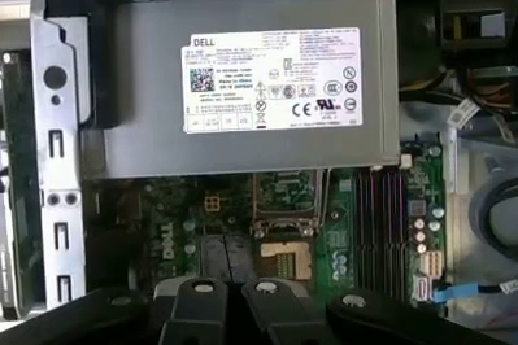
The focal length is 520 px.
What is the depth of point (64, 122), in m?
0.207
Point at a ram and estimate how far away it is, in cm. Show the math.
Position in the image: (18, 169)
Opposite edges: (14, 51), (31, 306)
Apparent size = √((31 − 14)² + (306 − 51)²) = 256 px
Physical size ≈ 15.9 cm
Distance from the camera = focal length × physical size ÷ apparent size = 520 × 15.9 ÷ 256 = 32.3 cm
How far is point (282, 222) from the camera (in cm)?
36.5
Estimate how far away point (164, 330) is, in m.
0.099
